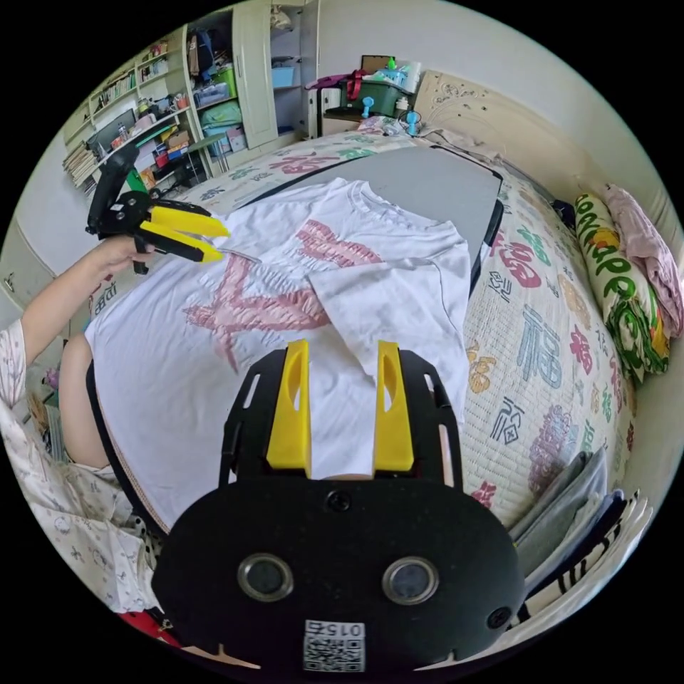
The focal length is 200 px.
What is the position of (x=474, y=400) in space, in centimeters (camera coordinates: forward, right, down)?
(31.3, 24.2, 9.4)

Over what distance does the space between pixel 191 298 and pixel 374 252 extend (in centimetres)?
41.2

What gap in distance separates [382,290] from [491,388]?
0.287 m

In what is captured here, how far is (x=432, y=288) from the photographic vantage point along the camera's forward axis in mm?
368

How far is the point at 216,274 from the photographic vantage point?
0.381m

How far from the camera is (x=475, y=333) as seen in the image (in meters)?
0.358

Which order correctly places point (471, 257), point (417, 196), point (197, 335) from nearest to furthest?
point (197, 335) < point (471, 257) < point (417, 196)

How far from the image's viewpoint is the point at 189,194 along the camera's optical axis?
0.607 m

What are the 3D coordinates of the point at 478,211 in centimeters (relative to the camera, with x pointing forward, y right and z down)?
(52.6, 49.6, -49.3)

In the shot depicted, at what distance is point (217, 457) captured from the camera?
0.259 m

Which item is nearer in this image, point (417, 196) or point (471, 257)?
point (471, 257)

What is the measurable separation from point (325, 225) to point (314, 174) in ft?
1.266

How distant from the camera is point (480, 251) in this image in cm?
44.0

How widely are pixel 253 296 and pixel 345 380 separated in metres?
0.236

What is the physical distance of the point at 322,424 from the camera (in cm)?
28.3

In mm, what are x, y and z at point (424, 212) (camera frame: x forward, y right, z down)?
(481, 243, -397)

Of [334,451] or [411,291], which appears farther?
[411,291]

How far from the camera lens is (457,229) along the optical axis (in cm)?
46.2

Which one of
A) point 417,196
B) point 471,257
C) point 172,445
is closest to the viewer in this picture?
point 172,445

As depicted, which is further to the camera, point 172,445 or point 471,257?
point 471,257

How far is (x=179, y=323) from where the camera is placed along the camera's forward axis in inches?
13.42

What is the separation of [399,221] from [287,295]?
350mm

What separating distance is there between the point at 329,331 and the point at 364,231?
0.275 m
